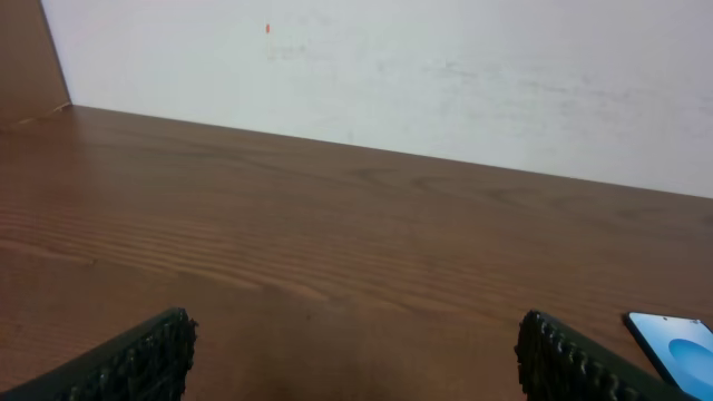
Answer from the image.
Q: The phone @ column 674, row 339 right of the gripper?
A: yes
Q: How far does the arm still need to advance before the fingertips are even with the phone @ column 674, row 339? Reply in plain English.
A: Measured along the approach axis, the fingertips are short of the phone @ column 674, row 339 by 0.161 meters.
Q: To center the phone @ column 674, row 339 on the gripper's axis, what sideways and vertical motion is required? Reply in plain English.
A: The in-plane displacement from the gripper axis to the phone @ column 674, row 339 amounts to 0.280 meters to the right and 0.177 meters down.
